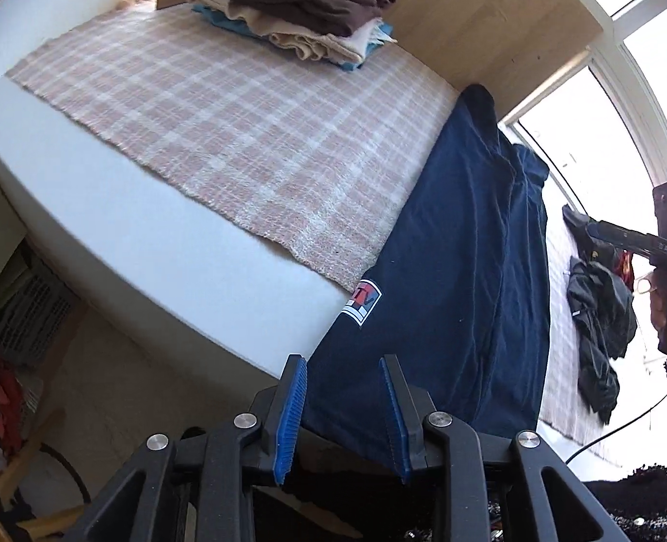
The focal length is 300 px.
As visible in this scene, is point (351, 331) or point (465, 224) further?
point (465, 224)

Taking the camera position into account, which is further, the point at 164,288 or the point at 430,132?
the point at 430,132

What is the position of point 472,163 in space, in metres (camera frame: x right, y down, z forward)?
(0.176, -0.139, 0.334)

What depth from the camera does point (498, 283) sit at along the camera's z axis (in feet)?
0.871

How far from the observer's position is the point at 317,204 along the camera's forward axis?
221 millimetres

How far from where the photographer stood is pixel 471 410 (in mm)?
201

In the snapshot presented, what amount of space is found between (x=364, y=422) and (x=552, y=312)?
1.095 ft

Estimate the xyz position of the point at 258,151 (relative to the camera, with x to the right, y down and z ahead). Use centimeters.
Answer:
(-5.9, -9.3, 21.5)

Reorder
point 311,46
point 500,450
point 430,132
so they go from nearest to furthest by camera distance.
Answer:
point 500,450, point 311,46, point 430,132

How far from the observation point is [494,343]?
23.4cm

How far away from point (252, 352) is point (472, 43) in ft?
2.183

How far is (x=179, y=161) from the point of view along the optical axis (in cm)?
18.1

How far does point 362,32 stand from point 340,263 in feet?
1.032

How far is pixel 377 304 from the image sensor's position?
0.199 m

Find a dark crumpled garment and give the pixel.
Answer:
(600, 329)

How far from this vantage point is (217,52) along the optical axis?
0.787 ft

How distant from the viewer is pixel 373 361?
0.603 feet

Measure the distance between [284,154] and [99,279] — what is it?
6.65 inches
